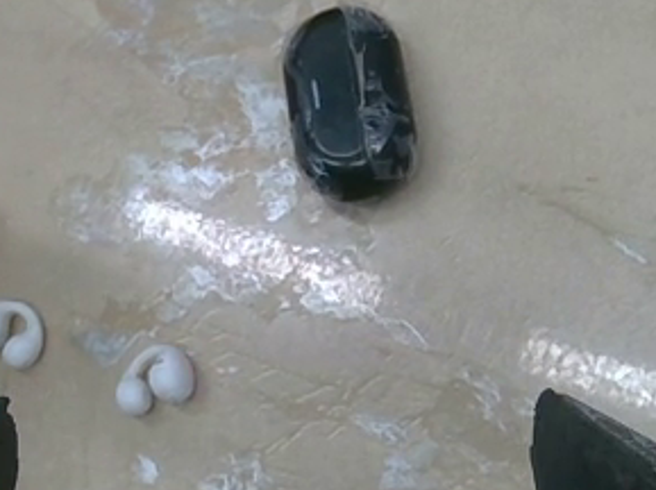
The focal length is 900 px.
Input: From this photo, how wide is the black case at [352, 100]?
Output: 1.5 inches
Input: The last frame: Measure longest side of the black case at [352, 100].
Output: 2.5 inches
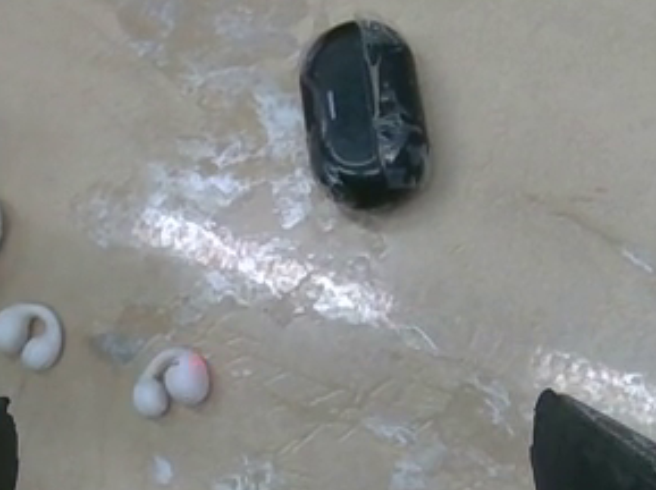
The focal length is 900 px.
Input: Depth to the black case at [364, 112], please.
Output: 11.2 inches
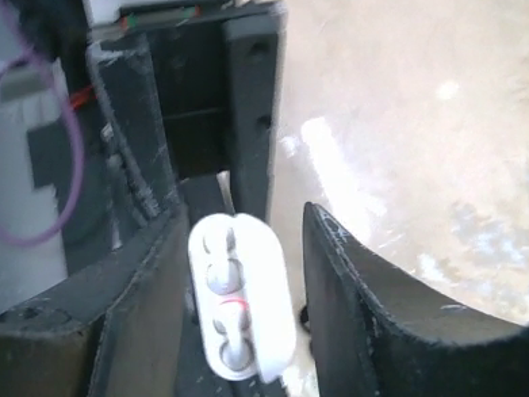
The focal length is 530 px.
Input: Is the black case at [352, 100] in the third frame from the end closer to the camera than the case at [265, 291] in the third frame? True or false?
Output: false
